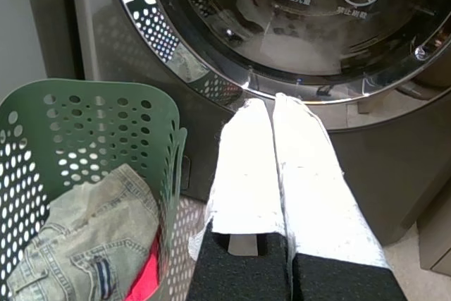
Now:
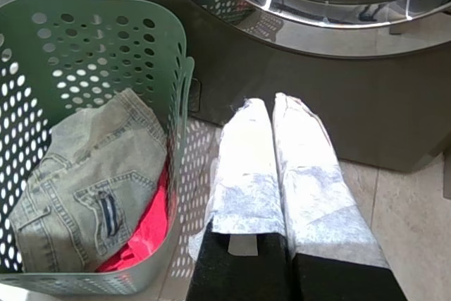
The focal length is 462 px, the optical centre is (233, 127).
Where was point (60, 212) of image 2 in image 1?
[57, 275]
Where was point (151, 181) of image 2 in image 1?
[143, 248]
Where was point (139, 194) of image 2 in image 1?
[132, 259]
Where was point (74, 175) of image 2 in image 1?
[72, 240]
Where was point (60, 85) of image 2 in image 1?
[62, 162]
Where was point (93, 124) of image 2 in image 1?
[91, 196]
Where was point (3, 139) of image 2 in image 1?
[8, 207]
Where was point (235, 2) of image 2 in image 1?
[223, 87]
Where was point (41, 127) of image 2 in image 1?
[40, 202]
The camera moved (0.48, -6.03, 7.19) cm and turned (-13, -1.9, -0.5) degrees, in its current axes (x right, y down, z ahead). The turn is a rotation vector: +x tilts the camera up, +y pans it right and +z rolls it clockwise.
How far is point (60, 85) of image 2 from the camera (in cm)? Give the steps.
Same point in image 1: (62, 162)
Lens distortion: small
Corrected for the turn = (62, 162) rotated by (13, 1.9, 0.5) degrees = (78, 55)
Disparity in y = 55 - 85 = -30 px
Pixels from centre = 55 - 127 = -72 px
Depth = (focal length * move down - pixels from centre * move ahead) / disparity = (462 * (-6.03) - (-72) * 7.19) / (-30) = (-2785.86 - (-517.68)) / (-30) = -2268.18 / (-30) = 75.6 cm
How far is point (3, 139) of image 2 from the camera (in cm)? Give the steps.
Same point in image 1: (8, 207)
Lens distortion: small
Corrected for the turn = (8, 207) rotated by (13, 1.9, 0.5) degrees = (29, 99)
Disparity in y = 99 - 139 = -40 px
Pixels from centre = 99 - 127 = -28 px
Depth = (focal length * move down - pixels from centre * move ahead) / disparity = (462 * (-6.03) - (-28) * 7.19) / (-40) = (-2785.86 - (-201.32)) / (-40) = -2584.54 / (-40) = 64.6 cm
